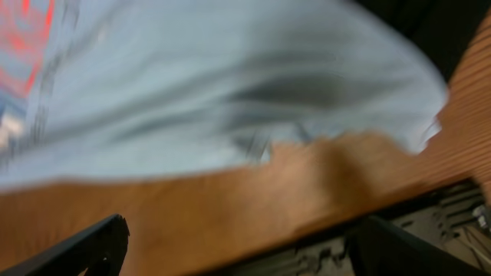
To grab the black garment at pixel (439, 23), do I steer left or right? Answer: right
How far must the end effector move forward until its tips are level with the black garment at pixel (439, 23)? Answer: 7.3 inches
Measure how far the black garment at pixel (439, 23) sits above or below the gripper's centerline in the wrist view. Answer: 2.8 inches up
